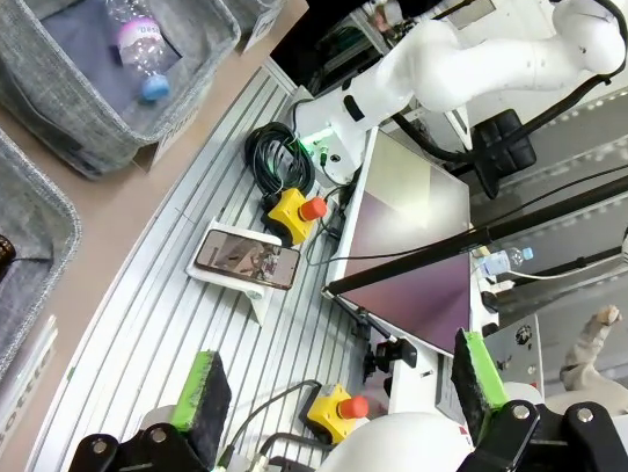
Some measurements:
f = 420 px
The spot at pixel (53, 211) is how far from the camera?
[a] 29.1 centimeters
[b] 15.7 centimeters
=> [a]
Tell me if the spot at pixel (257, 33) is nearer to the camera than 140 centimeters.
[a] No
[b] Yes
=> [b]
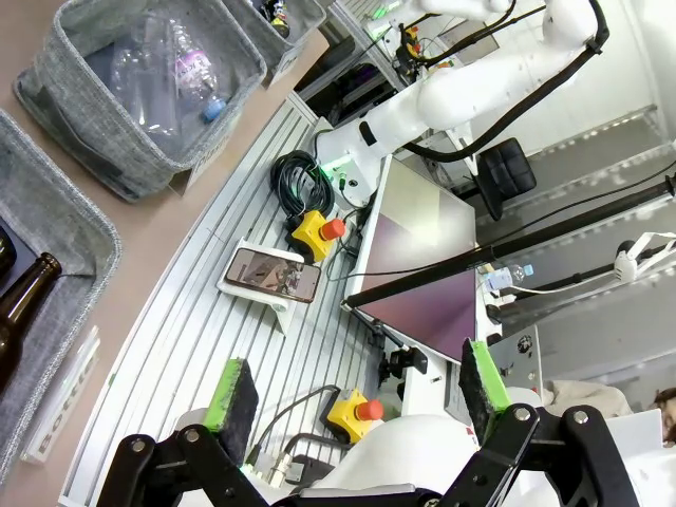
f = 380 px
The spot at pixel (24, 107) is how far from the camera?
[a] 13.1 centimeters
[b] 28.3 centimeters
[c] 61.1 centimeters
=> [b]
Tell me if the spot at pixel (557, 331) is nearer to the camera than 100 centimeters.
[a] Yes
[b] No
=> [b]
